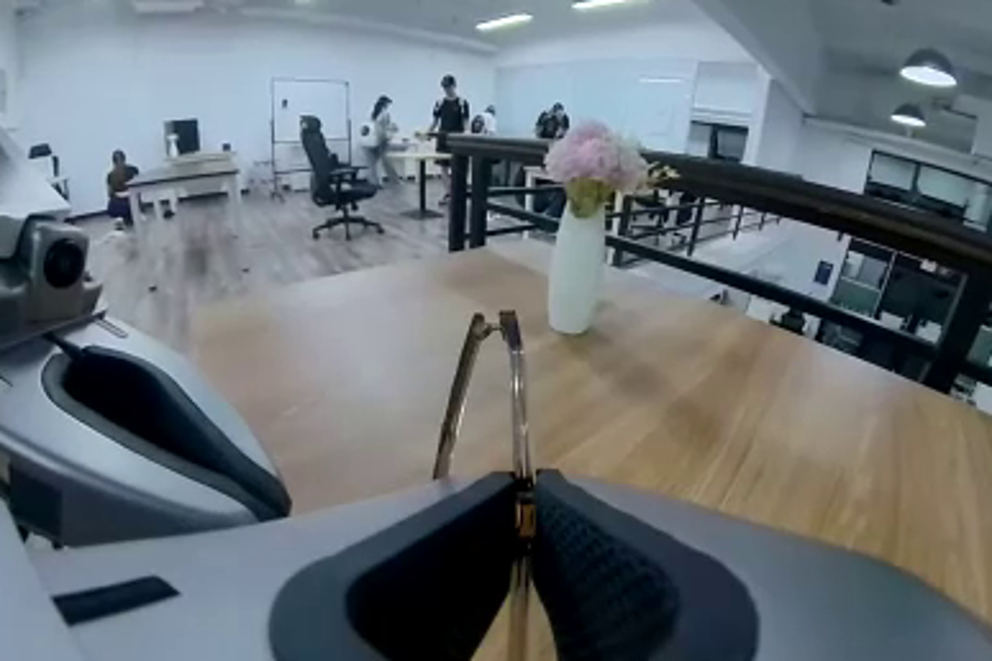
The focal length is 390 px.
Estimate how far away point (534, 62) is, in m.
5.315
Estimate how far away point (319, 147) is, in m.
3.204
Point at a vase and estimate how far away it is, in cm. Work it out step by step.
Location: (580, 244)
Edge pixels: (566, 331), (585, 217)
Apparent span = √((585 - 566)² + (331 - 217)²) = 116 px
True span ≈ 16.6 cm
Distance = focal length · true span / apparent span = 390 · 16.6 / 116 = 55.8 cm
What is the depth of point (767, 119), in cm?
419.0
